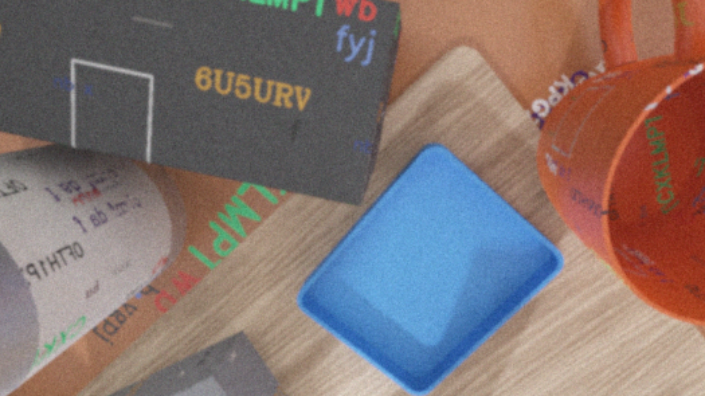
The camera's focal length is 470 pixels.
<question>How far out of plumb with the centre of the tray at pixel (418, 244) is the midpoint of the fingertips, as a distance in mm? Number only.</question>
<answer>25</answer>
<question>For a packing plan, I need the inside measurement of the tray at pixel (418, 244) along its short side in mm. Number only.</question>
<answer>73</answer>
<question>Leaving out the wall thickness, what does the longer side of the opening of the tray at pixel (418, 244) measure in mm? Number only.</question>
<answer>90</answer>
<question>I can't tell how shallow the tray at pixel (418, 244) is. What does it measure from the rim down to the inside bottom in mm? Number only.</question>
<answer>12</answer>
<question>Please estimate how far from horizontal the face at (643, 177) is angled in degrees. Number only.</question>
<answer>0</answer>
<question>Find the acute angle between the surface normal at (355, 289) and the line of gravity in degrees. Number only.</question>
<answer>0</answer>
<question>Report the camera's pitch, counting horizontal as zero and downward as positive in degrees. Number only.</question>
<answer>75</answer>
